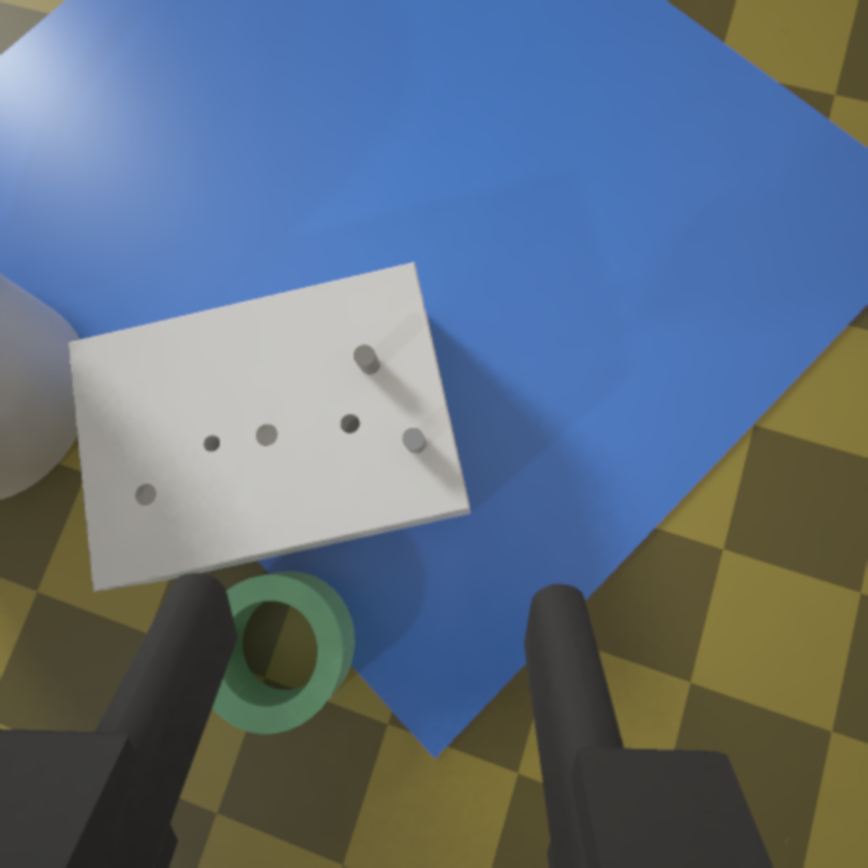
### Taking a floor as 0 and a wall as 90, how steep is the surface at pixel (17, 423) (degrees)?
85

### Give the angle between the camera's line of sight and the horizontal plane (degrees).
79

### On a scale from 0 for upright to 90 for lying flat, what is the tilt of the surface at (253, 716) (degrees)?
90

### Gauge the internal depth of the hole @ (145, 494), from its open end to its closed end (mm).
4

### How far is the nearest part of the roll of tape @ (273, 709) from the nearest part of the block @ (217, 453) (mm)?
6

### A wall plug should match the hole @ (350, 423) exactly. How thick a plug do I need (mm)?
6

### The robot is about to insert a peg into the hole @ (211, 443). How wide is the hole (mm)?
5

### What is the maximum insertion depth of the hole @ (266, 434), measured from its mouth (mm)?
4

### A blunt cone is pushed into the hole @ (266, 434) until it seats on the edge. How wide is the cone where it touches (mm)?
7

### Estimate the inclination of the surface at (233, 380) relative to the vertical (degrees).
90

